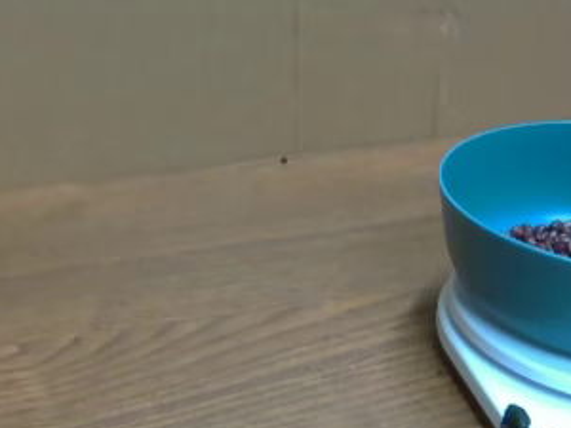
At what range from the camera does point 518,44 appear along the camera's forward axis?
2.137 ft

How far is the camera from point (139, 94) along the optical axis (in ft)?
1.885

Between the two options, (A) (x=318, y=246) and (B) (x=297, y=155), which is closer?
(A) (x=318, y=246)

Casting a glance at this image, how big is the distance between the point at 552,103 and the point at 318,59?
10.31 inches

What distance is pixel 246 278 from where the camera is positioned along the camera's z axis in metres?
0.438

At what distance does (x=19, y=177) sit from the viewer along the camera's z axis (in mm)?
579

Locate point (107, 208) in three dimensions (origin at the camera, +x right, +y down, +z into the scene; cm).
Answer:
(-16.0, -0.5, 54.0)

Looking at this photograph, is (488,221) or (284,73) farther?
(284,73)

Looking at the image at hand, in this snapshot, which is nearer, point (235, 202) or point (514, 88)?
point (235, 202)

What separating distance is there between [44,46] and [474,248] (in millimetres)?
414

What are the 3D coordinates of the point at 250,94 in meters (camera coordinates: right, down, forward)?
(-0.036, -0.115, 0.602)

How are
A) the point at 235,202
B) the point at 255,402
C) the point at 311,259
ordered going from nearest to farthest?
the point at 255,402 → the point at 311,259 → the point at 235,202

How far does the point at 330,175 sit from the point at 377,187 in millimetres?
48

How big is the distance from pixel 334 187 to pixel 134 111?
201 millimetres

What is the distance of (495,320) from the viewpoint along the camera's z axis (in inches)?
12.72

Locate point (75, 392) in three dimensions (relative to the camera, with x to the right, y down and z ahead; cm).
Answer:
(-12.0, 10.2, 33.6)

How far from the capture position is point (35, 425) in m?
0.315

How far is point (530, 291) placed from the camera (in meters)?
0.289

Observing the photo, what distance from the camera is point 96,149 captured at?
58.6 cm

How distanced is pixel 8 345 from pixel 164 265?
0.127 m

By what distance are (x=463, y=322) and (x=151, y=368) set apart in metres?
0.176

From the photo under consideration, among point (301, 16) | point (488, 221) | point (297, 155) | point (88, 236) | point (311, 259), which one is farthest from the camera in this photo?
point (297, 155)

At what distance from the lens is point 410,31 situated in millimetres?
616
